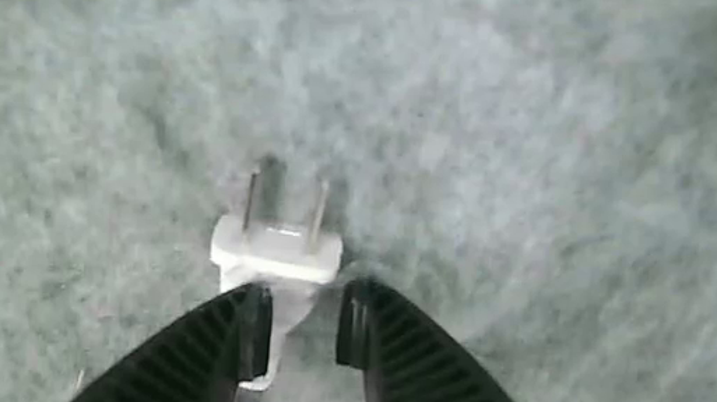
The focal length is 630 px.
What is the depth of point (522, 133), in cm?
11.3
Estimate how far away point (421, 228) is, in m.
0.122
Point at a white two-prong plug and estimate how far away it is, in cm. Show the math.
Position in the image: (288, 257)
Edges: (213, 240), (314, 302)
Size in the image = √((314 − 213)² + (302 − 240)²) = 119 px
True size ≈ 2.3 cm
Distance = focal length × true size ÷ size in the image = 630 × 2.3 ÷ 119 = 12.2 cm
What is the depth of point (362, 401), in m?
0.144
